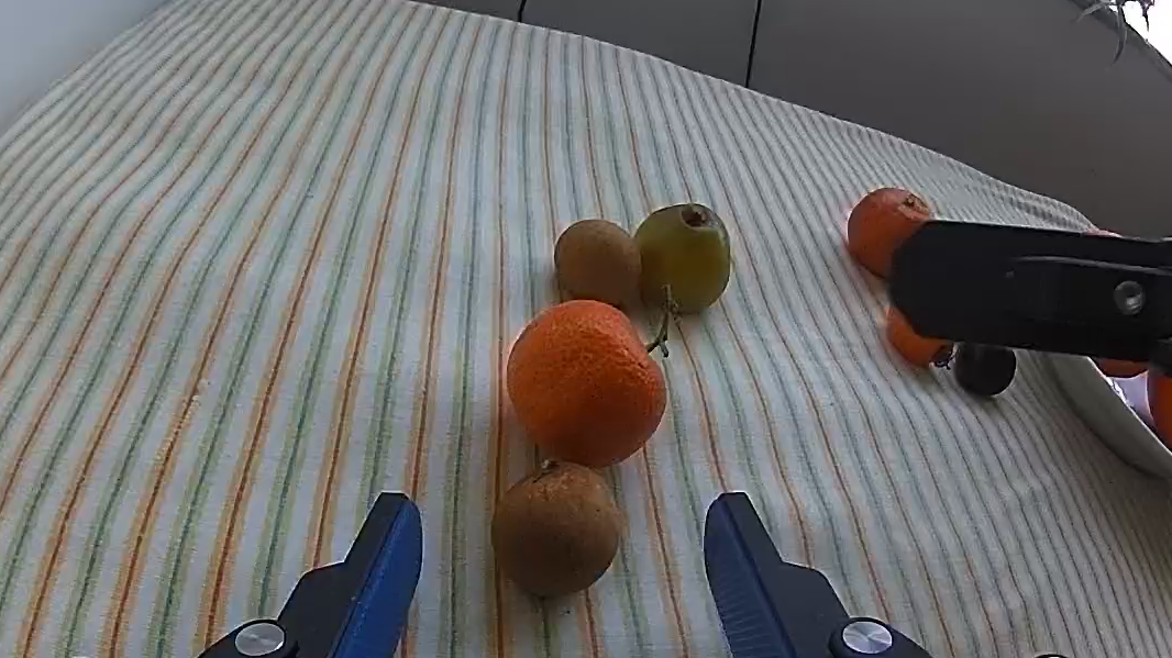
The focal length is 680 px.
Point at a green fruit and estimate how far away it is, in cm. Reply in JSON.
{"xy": [684, 242], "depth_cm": 20.0}
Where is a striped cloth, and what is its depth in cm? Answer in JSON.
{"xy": [232, 291], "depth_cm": 16.5}
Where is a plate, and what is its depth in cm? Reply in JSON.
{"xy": [1112, 404], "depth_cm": 20.3}
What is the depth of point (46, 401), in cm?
12.5
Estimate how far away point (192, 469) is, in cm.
12.7
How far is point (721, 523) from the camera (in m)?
0.10
